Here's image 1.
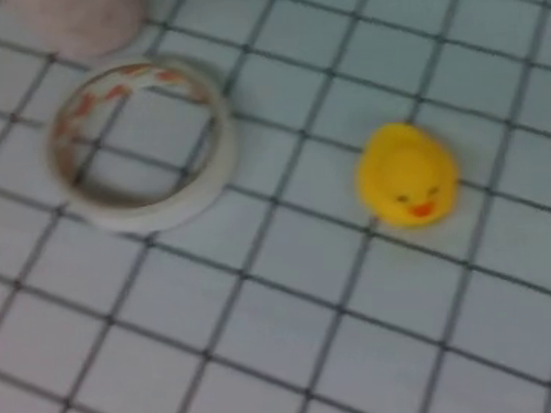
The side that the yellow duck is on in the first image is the right.
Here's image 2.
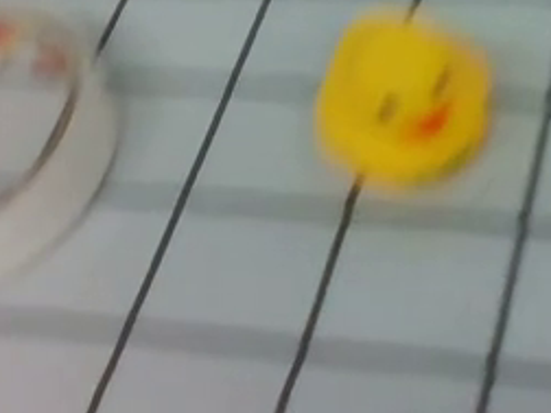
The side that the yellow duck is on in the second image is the right.
